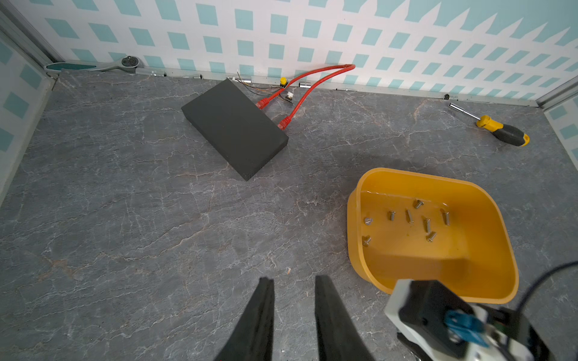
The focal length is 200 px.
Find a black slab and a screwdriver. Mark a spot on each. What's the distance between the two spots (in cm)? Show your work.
Black slab: at (235, 128), depth ≈ 33.7 cm
Screwdriver: at (503, 132), depth ≈ 46.2 cm
Offset across the image ≈ 58.1 cm
Depth offset = 46.2 − 33.7 = 12.5 cm
Total distance = √(offset across the image² + depth offset²) = √(58.1² + 12.5²) = 59.4 cm
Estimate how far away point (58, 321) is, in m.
0.236
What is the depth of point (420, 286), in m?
0.144
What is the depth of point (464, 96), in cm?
54.9
